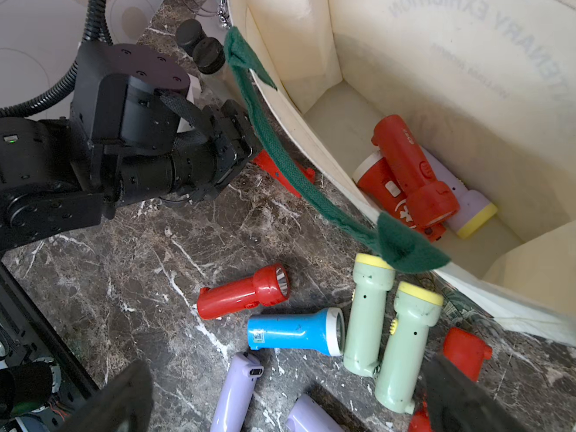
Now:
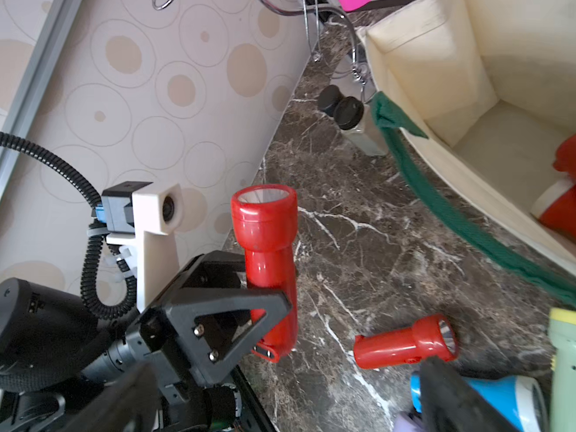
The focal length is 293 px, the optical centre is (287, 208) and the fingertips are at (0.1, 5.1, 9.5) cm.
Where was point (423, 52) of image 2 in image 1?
[282, 4]
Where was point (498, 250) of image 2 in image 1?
[325, 204]
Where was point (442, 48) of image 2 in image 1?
[299, 6]
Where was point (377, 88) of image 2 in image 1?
[232, 23]
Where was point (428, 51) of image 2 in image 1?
[286, 5]
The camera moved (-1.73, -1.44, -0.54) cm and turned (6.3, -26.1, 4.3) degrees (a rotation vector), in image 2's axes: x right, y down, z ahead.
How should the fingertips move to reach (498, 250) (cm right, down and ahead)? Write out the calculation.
Same point in image 1: (325, 204)
Lens distortion: small, but non-square pixels can throw off triangulation
Depth ≈ 24.5 cm
Right of the camera ≈ 17.7 cm
Down from the camera ≈ 3.3 cm
From the fingertips = (right, down, depth) - fingertips = (17.7, 3.3, 24.5) - (0.1, 5.1, 9.5) = (17.6, -1.8, 15.0) cm
Would closing now pinch that exact spot? no
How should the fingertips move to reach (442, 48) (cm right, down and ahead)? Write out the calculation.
Same point in image 1: (299, 6)
Lens distortion: small, but non-square pixels can throw off triangulation
Depth ≈ 25.0 cm
Right of the camera ≈ 13.2 cm
Down from the camera ≈ -12.7 cm
From the fingertips = (right, down, depth) - fingertips = (13.2, -12.7, 25.0) - (0.1, 5.1, 9.5) = (13.1, -17.8, 15.5) cm
Would closing now pinch that exact spot? no
